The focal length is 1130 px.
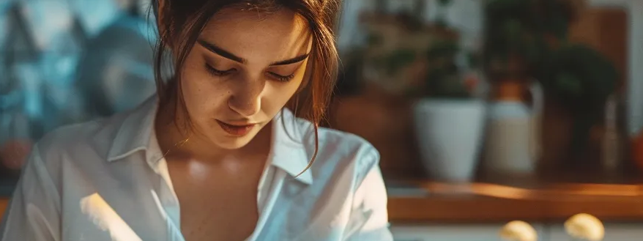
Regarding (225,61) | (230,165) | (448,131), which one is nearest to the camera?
(225,61)

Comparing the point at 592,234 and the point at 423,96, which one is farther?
the point at 423,96

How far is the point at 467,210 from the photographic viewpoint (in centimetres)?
236

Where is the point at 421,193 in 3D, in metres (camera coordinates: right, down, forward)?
(0.21, 0.15, 2.38)

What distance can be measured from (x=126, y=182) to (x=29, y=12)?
1519 millimetres

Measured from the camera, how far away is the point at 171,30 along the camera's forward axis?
1307 millimetres

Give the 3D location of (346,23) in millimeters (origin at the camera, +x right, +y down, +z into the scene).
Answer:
(64, -252, 2951)

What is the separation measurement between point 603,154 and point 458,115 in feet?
1.69

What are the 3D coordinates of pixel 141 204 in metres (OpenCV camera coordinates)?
(-0.23, 0.11, 1.43)

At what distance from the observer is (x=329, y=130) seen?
5.05 feet

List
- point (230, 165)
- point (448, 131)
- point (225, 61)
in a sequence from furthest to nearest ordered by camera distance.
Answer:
point (448, 131), point (230, 165), point (225, 61)

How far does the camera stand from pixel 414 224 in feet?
7.77

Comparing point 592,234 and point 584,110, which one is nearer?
point 592,234

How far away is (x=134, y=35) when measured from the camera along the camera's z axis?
280 cm

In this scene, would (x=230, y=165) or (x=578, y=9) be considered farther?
(x=578, y=9)

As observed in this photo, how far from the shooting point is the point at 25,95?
2819 mm

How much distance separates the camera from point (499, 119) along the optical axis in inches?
113

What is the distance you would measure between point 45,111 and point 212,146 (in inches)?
56.4

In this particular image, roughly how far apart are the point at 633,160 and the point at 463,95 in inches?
19.9

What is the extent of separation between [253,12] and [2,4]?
5.79 ft

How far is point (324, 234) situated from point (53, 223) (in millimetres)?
343

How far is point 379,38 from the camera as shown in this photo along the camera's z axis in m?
2.89

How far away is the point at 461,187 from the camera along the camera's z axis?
254 centimetres
